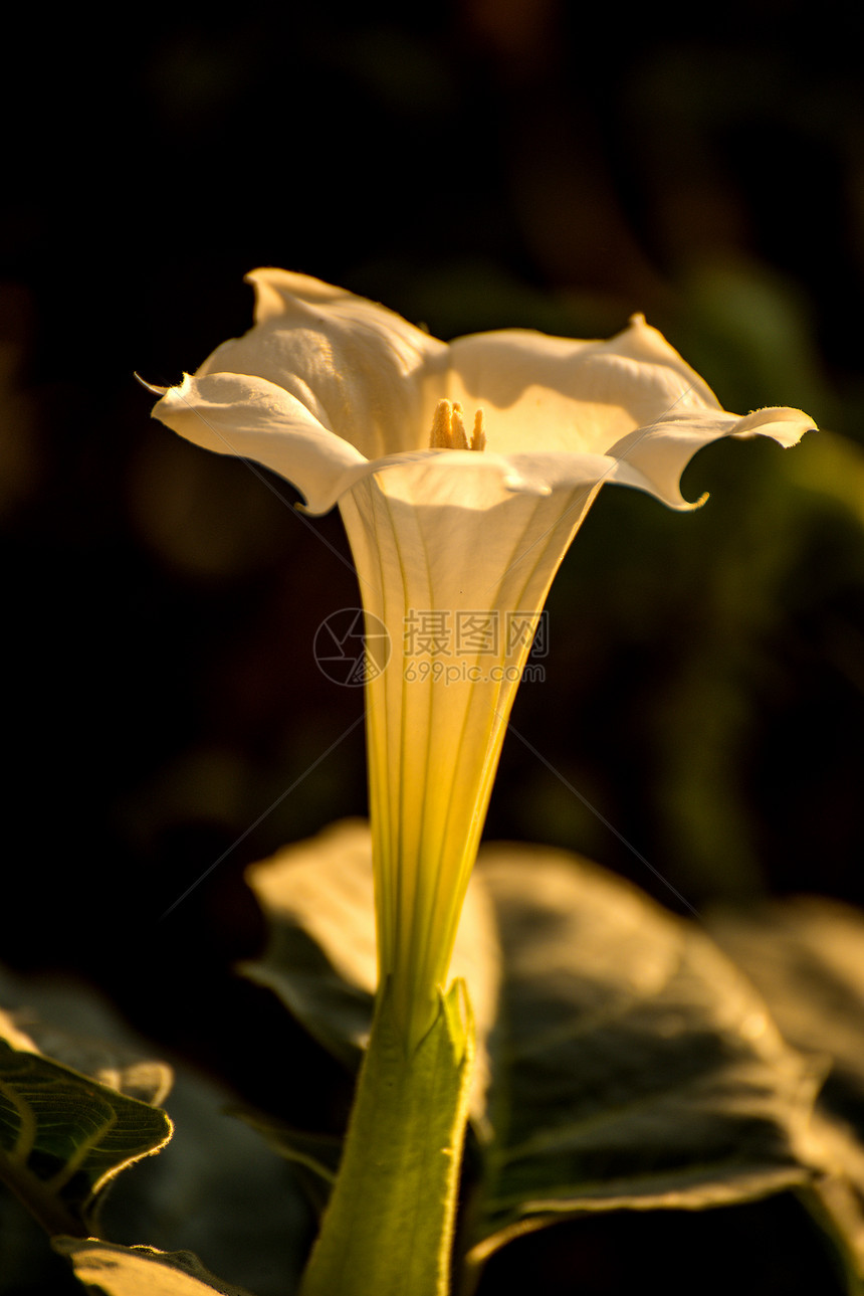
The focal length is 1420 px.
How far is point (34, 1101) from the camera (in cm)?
21.2
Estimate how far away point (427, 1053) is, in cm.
21.9
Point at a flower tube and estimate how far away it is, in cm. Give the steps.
Location: (444, 536)
Opposite edges: (412, 1048), (457, 341)
Apparent size = sqrt((457 - 412)^2 + (1048 - 341)^2) = 708 px
Actual size: about 11.1 cm
Distance from the camera = focal length * actual size / apparent size = 1420 * 11.1 / 708 = 22.3 cm
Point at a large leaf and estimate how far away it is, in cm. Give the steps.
Location: (570, 1039)
Opposite edges: (259, 867), (807, 1166)
Apparent size = sqrt((807 - 259)^2 + (1166 - 867)^2) = 624 px
Actual size: about 12.8 cm
Distance from the camera = focal length * actual size / apparent size = 1420 * 12.8 / 624 = 29.1 cm
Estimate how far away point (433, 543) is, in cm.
21.0
